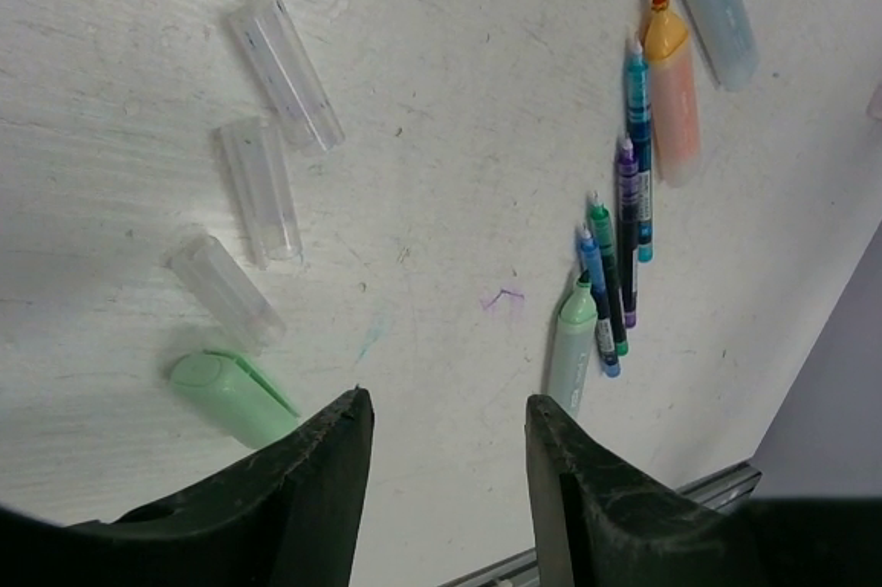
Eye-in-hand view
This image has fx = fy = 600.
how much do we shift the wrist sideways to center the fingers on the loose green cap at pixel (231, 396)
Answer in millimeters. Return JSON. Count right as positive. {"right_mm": -65}
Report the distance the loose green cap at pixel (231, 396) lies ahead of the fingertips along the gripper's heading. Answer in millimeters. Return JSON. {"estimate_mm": 17}
